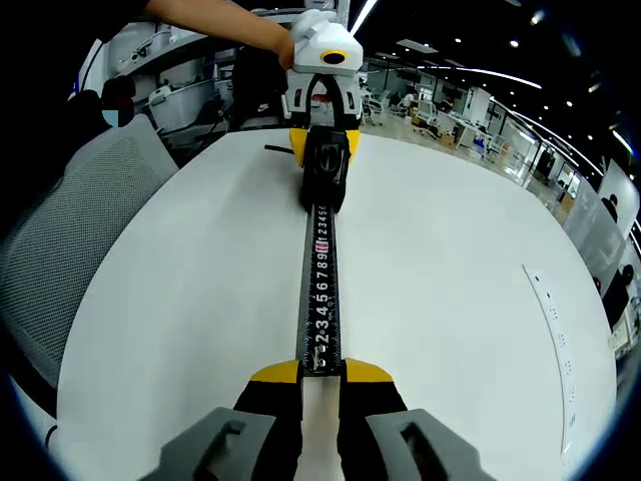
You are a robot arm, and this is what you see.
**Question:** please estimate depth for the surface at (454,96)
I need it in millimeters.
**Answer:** 3468 millimetres

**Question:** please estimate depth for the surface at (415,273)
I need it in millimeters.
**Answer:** 180 millimetres

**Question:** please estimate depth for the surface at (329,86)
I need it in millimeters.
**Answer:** 205 millimetres

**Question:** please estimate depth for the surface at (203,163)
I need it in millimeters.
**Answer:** 314 millimetres

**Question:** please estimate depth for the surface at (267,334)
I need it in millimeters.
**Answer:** 135 millimetres

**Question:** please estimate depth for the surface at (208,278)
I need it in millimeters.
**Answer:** 160 millimetres

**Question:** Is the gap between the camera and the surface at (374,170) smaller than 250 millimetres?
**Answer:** nope

